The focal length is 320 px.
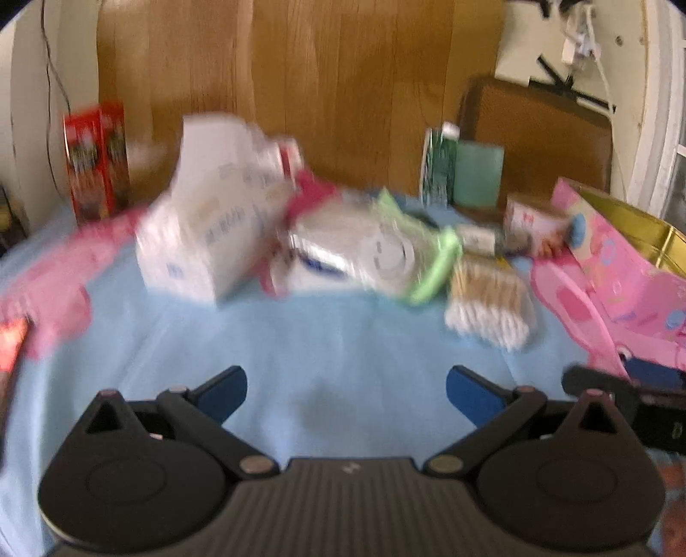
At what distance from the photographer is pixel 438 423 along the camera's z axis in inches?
6.12

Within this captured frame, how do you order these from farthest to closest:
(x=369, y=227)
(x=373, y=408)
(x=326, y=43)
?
(x=326, y=43) → (x=369, y=227) → (x=373, y=408)

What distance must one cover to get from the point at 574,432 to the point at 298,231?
0.23 m

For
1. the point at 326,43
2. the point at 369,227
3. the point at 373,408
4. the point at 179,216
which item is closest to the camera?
the point at 373,408

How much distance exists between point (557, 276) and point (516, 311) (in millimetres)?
137

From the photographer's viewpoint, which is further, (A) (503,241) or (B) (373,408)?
(A) (503,241)

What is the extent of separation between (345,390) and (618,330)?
0.848 feet

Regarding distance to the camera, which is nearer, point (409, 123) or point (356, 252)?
point (356, 252)

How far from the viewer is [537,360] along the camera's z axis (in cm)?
19.4

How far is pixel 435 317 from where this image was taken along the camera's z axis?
0.753ft

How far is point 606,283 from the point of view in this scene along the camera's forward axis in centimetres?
25.1

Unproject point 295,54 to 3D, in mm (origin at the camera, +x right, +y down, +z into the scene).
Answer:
(-90, -384, 401)

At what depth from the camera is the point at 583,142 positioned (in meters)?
0.44

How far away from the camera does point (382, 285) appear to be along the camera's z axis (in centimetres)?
23.1

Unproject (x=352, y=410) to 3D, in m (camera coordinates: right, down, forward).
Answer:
(0.001, 0.061, 0.162)

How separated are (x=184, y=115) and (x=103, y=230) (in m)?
0.26

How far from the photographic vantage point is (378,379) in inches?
7.09

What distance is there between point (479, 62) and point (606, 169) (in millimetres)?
344

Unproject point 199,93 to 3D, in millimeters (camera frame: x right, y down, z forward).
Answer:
(-265, -350, 430)

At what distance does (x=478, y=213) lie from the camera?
1.432 feet

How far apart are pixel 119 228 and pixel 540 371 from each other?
49.1 centimetres

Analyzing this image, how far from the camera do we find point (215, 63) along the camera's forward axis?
0.40 metres

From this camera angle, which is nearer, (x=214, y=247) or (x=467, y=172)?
(x=214, y=247)
